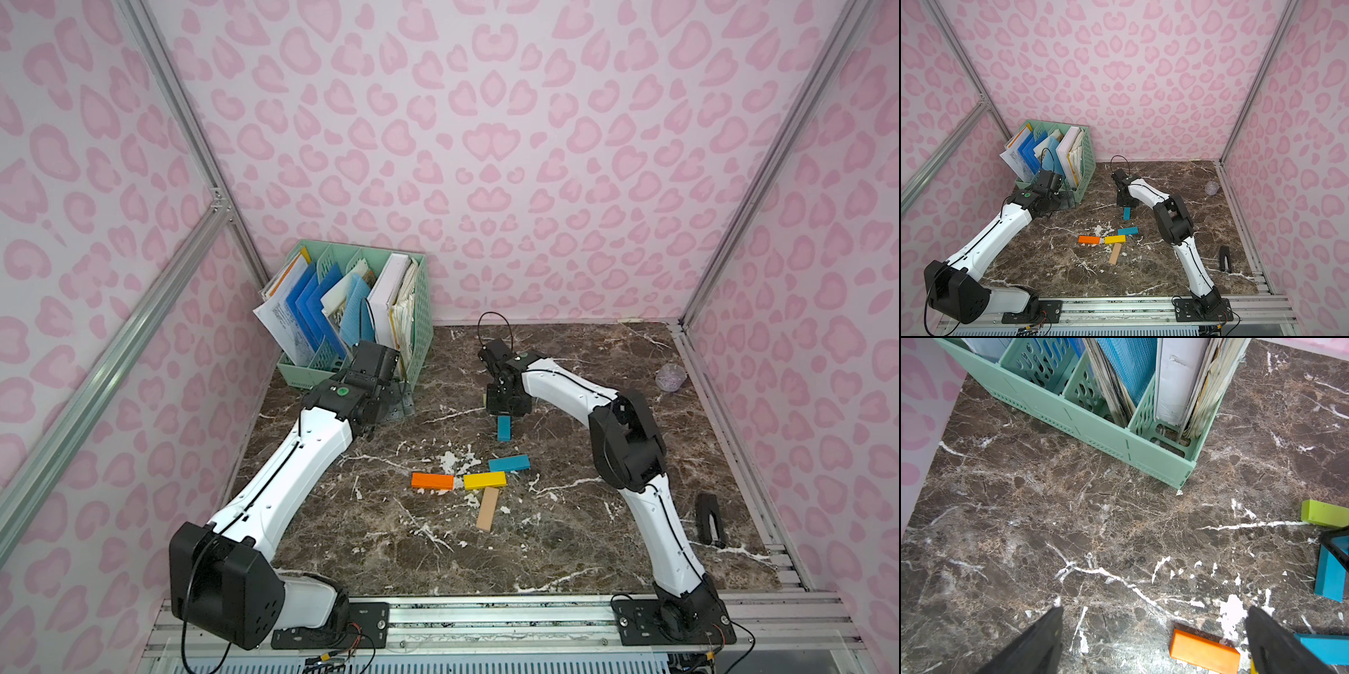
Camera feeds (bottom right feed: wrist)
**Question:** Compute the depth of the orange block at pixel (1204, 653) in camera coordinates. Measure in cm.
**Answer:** 25.2 centimetres

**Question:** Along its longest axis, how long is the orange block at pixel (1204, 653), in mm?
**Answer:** 92 millimetres

